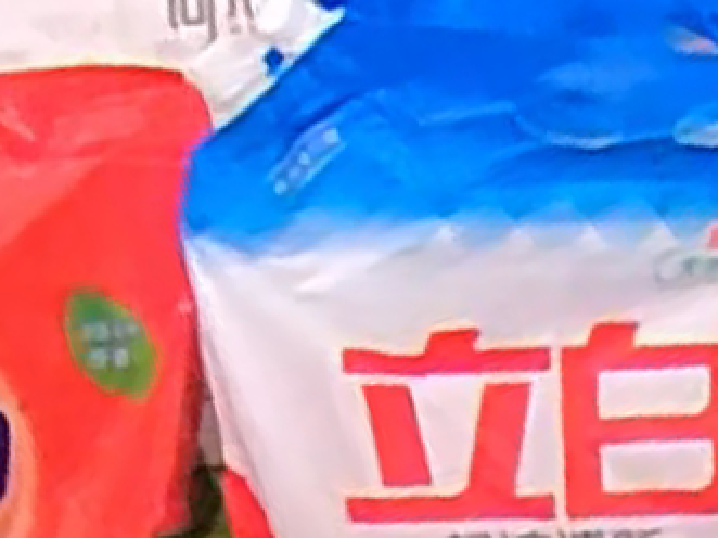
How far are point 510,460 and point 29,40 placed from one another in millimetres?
421

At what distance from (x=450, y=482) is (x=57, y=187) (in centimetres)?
19.3

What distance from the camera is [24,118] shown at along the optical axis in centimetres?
80.4

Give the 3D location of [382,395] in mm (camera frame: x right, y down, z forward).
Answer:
(10, 52, 694)

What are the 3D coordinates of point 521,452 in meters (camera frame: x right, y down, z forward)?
(0.066, 0.074, 0.680)

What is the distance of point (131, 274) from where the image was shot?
2.338 ft

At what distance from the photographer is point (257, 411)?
2.305 feet

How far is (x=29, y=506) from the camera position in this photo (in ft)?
2.260

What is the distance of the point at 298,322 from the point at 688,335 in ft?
0.524

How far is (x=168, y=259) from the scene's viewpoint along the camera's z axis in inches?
28.29

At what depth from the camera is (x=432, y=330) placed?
0.687m

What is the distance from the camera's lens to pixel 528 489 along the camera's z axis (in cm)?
68.3

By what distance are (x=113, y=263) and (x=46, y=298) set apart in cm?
3.2

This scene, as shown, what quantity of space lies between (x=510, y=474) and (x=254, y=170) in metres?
0.158

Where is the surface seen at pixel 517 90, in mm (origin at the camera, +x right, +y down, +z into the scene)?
(60, -68, 641)

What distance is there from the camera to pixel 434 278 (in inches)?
26.60

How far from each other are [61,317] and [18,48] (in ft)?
1.035

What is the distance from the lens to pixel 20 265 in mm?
681
